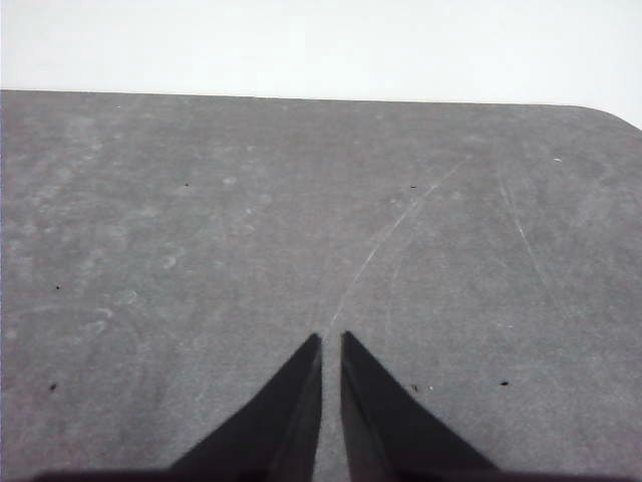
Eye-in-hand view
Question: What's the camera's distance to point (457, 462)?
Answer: That's 6.8 cm.

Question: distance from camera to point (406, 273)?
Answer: I'd estimate 34.4 cm.

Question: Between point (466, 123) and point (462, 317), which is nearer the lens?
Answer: It looks like point (462, 317) is nearer.

